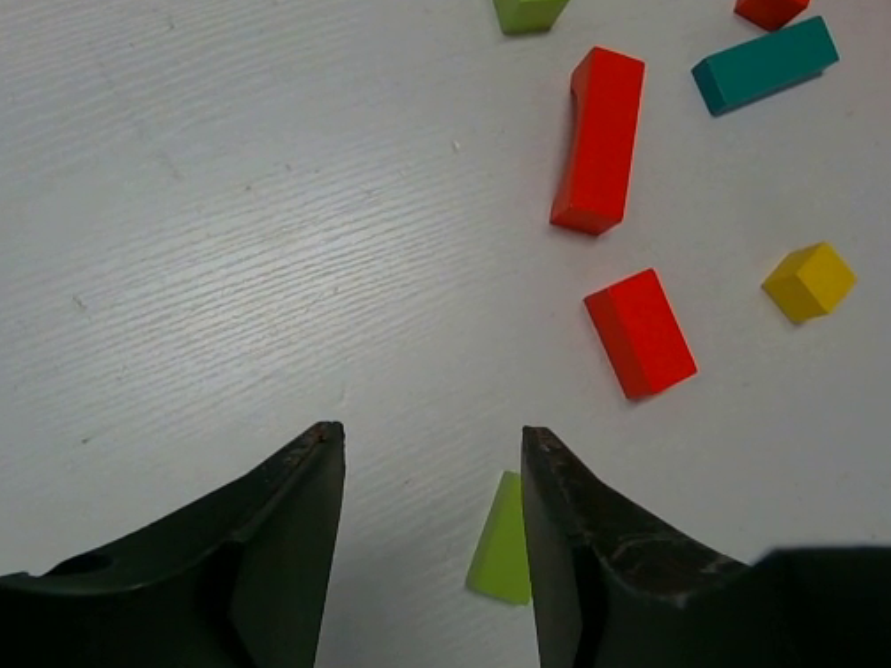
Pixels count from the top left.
If a grasp were aimed at the exact centre of this view, on which side of the teal bar would the gripper close, left or right?
left

Which way should the teal bar slide to reach the nearer side edge of the photo, left or right?
right

Reading the picture as a north-up map, is the teal bar further north than the yellow cube near <812, 280>?
yes

